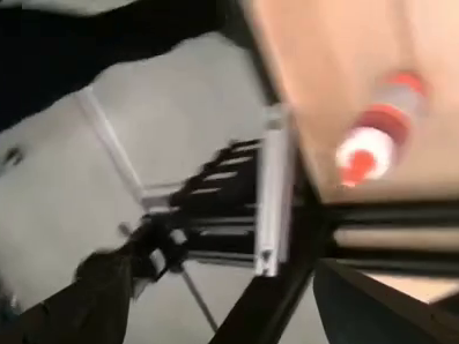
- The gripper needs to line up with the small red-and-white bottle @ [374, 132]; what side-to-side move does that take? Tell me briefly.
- Looks like 9.9 cm right.
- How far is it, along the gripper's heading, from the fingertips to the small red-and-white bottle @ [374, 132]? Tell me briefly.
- Still 12.9 cm.
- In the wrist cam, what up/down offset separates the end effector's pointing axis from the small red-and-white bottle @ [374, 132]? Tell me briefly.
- A correction of 2.1 cm up.
